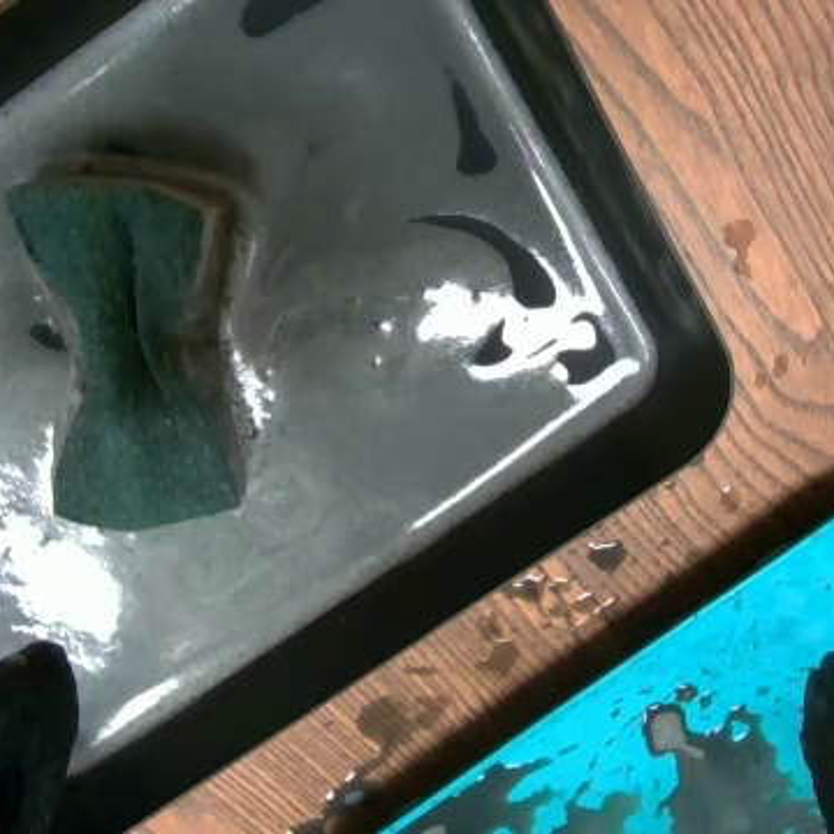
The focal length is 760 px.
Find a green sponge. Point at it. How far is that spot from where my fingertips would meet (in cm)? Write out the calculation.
Where the fingertips would meet: pixel (432, 686), depth: about 9.5 cm
Green sponge: pixel (121, 235), depth: about 17.8 cm
Forward = object depth - fingertip depth = 17.8 - 9.5 = 8.3 cm
Right of the fingertips: about -7.5 cm
Down from the fingertips: about -7.8 cm
Distance = sqrt(forward^2 + right^2 + down^2) = sqrt(8.3^2 + (-7.5)^2 + (-7.8)^2) = 13.6 cm
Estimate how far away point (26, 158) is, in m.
0.20
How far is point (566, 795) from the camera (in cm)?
30.0
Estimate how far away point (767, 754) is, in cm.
31.0
